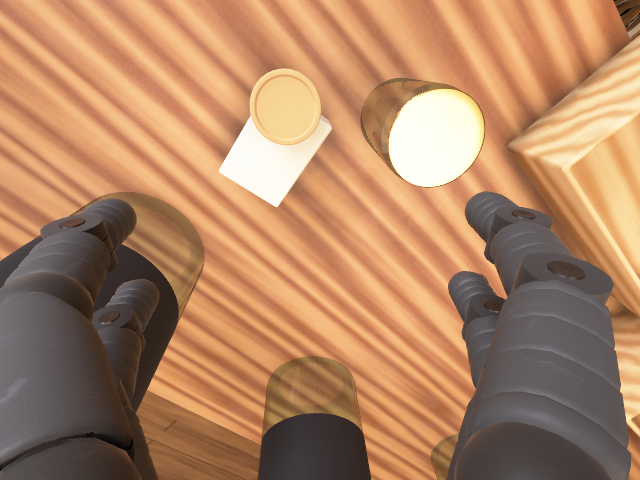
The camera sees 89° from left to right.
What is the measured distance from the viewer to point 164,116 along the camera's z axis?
0.445 m

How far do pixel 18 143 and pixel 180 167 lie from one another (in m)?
0.214

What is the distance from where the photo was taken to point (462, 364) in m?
0.710

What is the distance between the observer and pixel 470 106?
0.306m

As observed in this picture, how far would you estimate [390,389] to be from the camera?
0.737 m

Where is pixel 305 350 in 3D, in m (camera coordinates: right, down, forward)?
(-0.029, 0.224, 0.666)

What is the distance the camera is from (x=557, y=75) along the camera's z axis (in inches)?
17.56

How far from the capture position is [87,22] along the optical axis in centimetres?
39.1

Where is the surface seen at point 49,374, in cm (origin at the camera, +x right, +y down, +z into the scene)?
(-4.0, 2.0, 4.9)

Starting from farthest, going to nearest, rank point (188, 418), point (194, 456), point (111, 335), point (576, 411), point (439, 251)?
point (194, 456) → point (188, 418) → point (439, 251) → point (111, 335) → point (576, 411)

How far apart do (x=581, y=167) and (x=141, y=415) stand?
2327mm

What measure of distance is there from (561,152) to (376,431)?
72.5cm

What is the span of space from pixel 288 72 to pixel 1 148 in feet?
1.409

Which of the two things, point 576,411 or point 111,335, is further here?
point 111,335

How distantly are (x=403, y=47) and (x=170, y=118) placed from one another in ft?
1.055

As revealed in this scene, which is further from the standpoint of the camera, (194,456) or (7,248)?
(194,456)

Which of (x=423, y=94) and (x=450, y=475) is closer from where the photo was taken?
(x=450, y=475)

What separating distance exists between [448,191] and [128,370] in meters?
0.505

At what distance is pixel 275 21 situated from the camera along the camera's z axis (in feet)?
1.314

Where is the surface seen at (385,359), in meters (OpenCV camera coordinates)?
(0.138, 0.251, 0.690)

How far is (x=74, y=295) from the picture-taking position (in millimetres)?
74

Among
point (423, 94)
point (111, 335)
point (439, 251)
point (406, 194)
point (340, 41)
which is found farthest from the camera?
point (439, 251)

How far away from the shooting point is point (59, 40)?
0.398m
